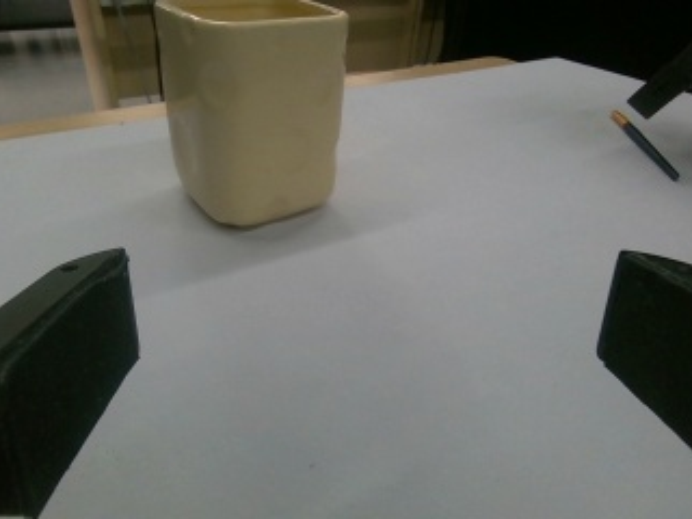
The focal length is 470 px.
The point at (247, 63) is how far from the brush at (649, 145)? Use centimetres.
Answer: Roughly 36.1 centimeters
The cream square cup at (251, 111) is how far from the point at (548, 316)? Use centimetres.
Answer: Roughly 17.6 centimeters
The point at (251, 241) is how far from the point at (498, 100)? Use centimetres.
Answer: Roughly 36.1 centimeters
